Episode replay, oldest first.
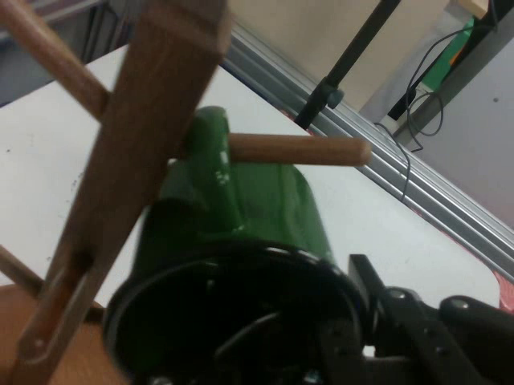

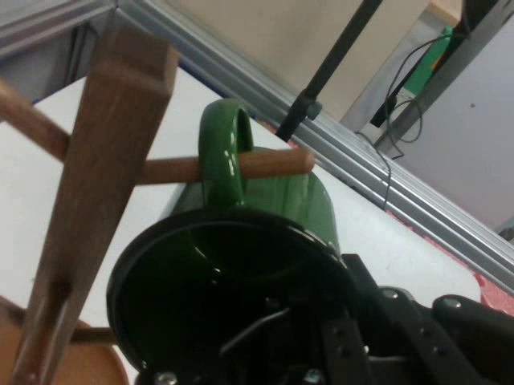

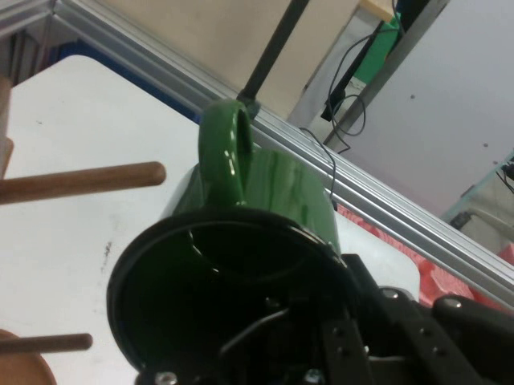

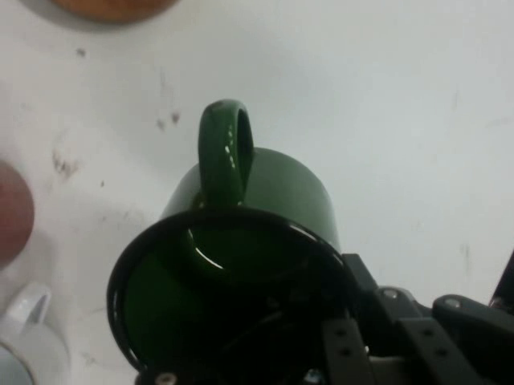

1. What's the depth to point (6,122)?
It's 13.9 inches away.
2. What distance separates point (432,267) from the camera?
I'd estimate 15.0 inches.
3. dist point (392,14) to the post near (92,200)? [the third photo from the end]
Estimated: 29.7 inches.
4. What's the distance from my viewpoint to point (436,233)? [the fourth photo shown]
Estimated at 15.1 inches.
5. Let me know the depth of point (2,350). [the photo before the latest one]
The depth is 10.3 inches.
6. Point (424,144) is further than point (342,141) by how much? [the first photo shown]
Estimated 34.9 inches.
